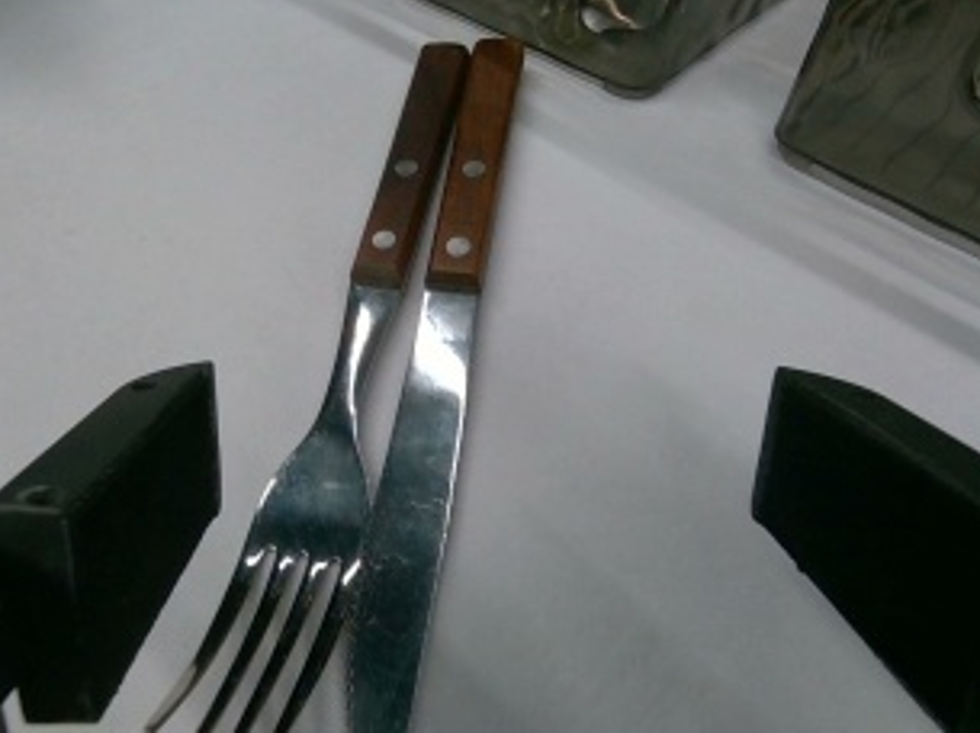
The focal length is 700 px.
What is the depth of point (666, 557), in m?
0.129
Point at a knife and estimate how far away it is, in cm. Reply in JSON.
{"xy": [409, 512], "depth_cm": 13.6}
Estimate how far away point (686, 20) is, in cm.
19.8
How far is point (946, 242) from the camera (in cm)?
17.0
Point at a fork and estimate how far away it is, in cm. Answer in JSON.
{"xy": [300, 548], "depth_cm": 13.3}
